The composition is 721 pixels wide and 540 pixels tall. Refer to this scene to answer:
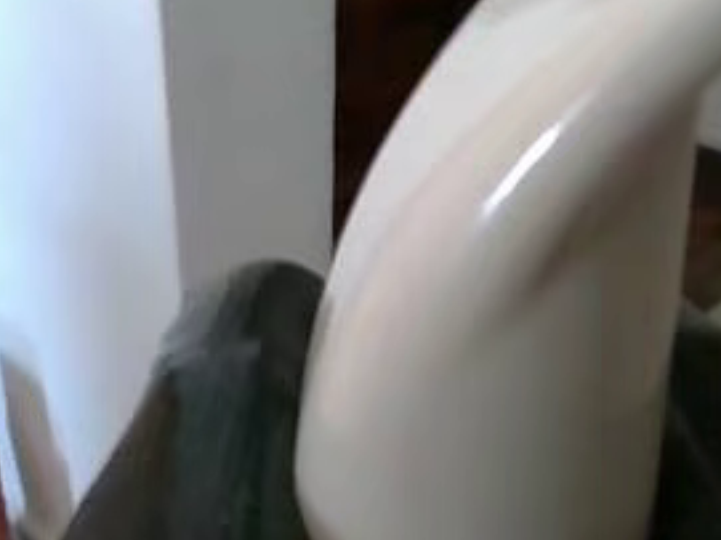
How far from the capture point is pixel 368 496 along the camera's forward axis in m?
0.057

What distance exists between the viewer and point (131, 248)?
73.4 centimetres

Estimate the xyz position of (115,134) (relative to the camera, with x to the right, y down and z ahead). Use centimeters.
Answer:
(-16.0, -8.9, 69.8)

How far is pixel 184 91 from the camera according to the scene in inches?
25.54

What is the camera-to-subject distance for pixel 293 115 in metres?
0.722

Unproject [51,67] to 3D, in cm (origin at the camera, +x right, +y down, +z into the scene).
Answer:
(-21.0, -13.7, 72.6)

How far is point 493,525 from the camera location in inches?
2.22

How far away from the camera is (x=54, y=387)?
34.82 inches

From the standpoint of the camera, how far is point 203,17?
25.07 inches

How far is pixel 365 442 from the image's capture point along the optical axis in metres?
0.057

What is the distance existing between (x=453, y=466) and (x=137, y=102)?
0.640 metres

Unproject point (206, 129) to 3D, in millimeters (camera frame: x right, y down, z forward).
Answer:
(-97, -88, 671)

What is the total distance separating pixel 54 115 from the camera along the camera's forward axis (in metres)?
0.744
